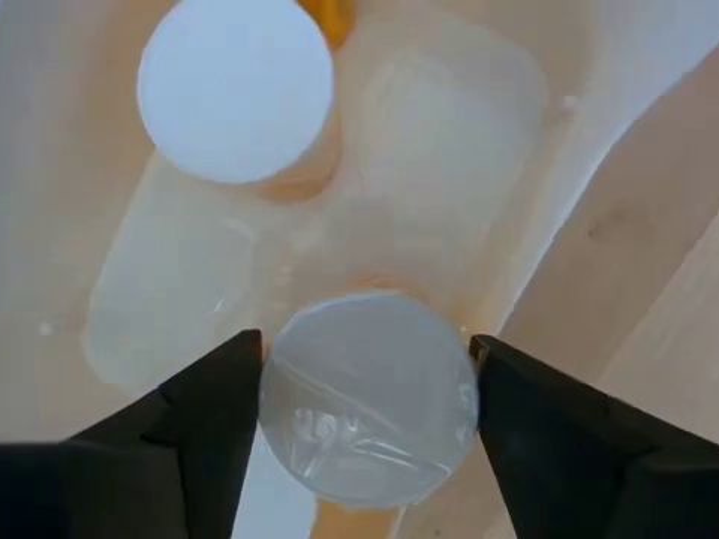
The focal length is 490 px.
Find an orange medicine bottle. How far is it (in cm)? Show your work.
Pixel: (366, 394)
Opposite edges: (368, 295), (368, 508)
Size in pixels = 508 - 295 = 213 px
Physical size: about 4.3 cm
Depth = focal length * physical size / size in pixels = 490 * 4.3 / 213 = 9.9 cm
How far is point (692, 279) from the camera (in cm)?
16.6
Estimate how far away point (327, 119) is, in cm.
10.6
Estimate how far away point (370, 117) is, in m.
0.170
